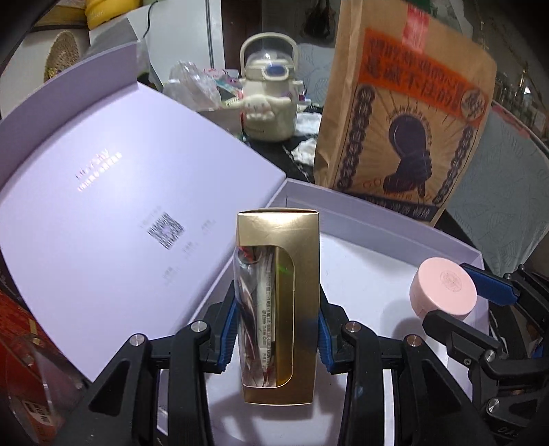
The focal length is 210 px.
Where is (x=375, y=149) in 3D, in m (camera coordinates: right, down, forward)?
(0.086, -0.070, 0.152)

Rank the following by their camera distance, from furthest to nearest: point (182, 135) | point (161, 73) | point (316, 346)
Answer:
point (161, 73) > point (182, 135) > point (316, 346)

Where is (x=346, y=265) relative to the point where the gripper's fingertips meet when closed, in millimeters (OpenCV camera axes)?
(71, -3, 65)

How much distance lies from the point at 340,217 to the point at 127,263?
0.591 ft

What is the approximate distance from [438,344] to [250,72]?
42.0 centimetres

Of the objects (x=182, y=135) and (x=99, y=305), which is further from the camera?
(x=182, y=135)

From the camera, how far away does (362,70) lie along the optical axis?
0.10 meters

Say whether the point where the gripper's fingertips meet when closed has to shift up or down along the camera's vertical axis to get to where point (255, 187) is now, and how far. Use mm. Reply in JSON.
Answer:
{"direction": "up", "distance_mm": 71}

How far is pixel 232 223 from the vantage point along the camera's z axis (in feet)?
0.48

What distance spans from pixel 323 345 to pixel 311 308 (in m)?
0.02

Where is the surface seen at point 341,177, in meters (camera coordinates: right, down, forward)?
(0.060, -0.048, 0.176)

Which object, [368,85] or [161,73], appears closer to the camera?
[368,85]

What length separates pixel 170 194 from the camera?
0.439 feet

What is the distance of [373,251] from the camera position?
204 millimetres

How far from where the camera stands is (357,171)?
0.17 m

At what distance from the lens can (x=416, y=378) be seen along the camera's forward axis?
0.146 feet

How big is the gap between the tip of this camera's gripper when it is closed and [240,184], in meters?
0.08

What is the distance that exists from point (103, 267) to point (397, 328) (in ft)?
0.76

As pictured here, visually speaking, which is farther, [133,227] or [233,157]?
[233,157]

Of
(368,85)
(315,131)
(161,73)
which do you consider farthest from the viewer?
(161,73)

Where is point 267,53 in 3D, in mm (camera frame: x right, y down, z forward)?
(-10, -281, 244)

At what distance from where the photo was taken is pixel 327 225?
209mm

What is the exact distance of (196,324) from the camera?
0.256ft

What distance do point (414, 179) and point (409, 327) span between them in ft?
0.46

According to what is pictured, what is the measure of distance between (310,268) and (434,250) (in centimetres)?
16.5

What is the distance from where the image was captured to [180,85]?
215 millimetres

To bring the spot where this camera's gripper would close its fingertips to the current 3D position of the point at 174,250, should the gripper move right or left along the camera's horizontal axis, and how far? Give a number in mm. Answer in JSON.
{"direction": "left", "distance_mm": 61}
